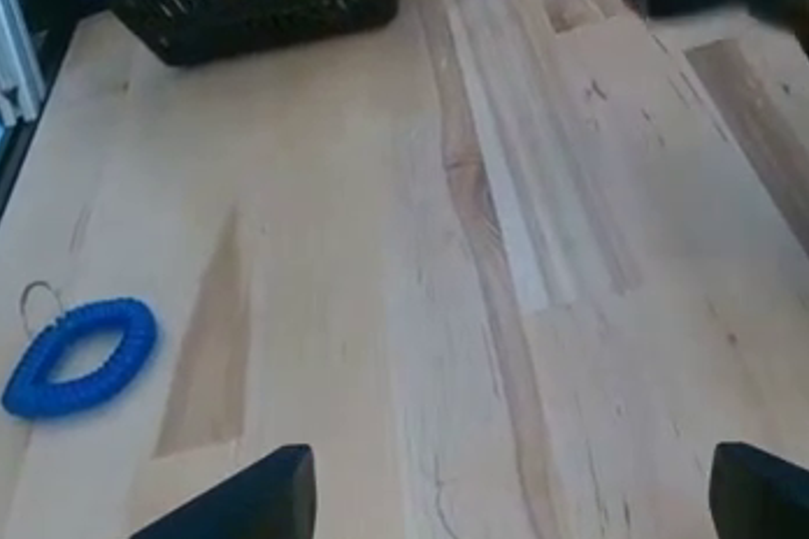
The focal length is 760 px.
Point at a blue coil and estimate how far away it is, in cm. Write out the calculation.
Position in the image: (40, 398)
Endpoints: (15, 414), (147, 308)
Apparent size = sqrt((147 - 15)^2 + (414 - 308)^2) = 169 px
Actual size: about 5.7 cm
Distance = focal length * actual size / apparent size = 760 * 5.7 / 169 = 25.6 cm
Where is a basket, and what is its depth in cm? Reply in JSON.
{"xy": [212, 5], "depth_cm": 36.1}
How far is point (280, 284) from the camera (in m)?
0.28
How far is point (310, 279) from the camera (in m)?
0.28
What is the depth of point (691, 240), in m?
0.24
